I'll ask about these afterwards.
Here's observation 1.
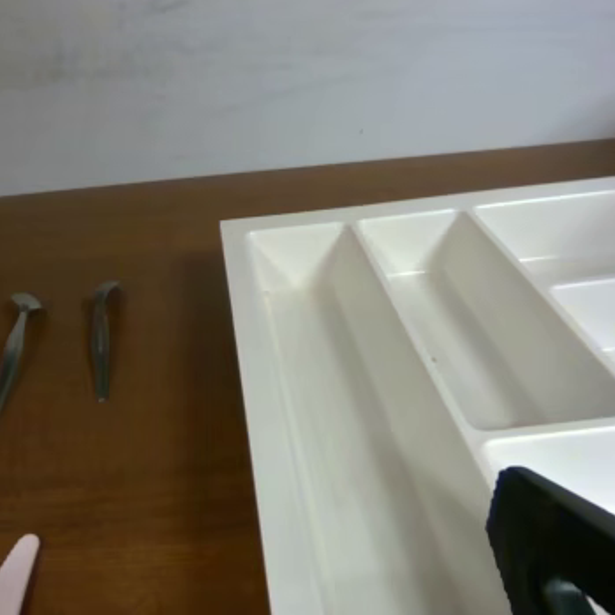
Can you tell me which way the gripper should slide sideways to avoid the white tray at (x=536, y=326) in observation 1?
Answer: left
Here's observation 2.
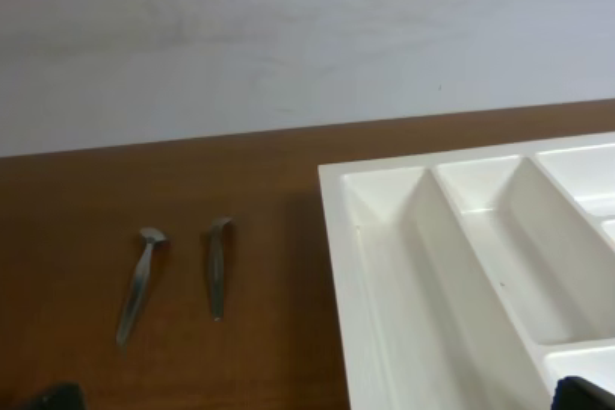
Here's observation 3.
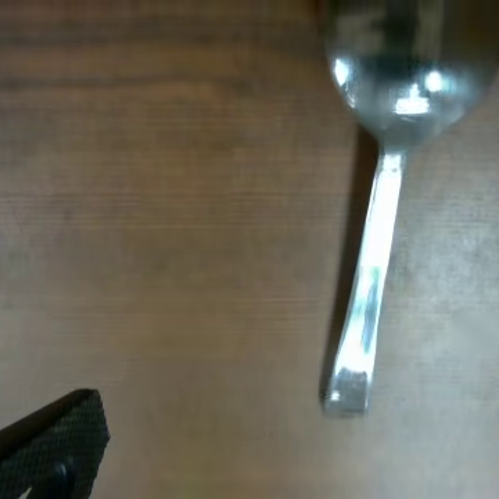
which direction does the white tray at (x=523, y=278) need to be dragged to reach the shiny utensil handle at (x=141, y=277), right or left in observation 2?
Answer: left
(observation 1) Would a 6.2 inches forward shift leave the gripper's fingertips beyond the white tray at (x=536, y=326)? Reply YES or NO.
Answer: NO
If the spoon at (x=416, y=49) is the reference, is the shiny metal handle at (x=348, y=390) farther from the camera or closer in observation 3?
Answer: farther
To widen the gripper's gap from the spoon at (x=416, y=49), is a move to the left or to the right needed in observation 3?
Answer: left
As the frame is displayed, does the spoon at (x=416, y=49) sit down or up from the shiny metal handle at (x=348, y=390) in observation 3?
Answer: up
